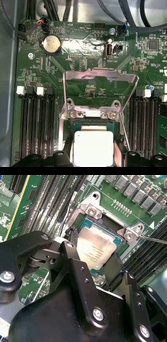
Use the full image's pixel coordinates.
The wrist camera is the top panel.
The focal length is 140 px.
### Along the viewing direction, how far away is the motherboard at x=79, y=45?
6.5 inches.

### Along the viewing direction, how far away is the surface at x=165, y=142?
5.7 inches.

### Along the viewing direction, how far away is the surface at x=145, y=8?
7.3 inches.

